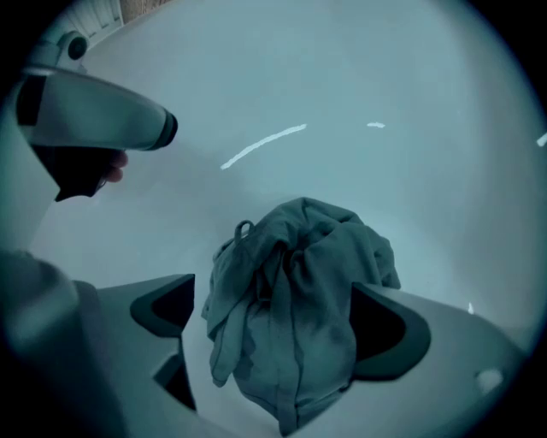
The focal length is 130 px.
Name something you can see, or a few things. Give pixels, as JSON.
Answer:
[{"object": "garment", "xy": [299, 291]}]

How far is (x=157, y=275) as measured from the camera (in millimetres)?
203
